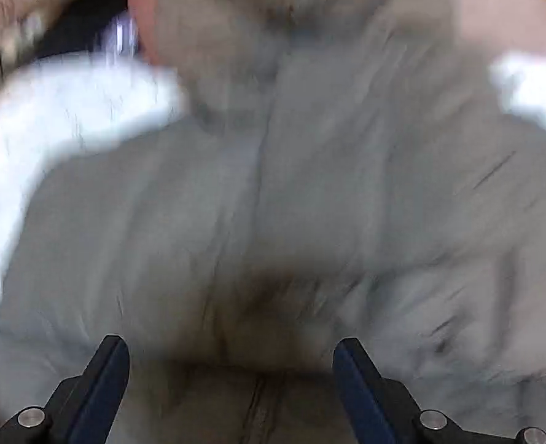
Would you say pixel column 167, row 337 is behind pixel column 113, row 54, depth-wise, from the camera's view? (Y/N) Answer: N.
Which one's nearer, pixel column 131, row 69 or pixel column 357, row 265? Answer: pixel column 357, row 265
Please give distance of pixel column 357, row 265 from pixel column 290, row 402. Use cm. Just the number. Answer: 9.5
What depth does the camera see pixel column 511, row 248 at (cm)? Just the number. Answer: 21.9
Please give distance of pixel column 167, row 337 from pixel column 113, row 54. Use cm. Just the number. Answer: 50.3
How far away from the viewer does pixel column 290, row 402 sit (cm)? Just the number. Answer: 18.5
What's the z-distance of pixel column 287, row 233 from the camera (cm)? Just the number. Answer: 25.8
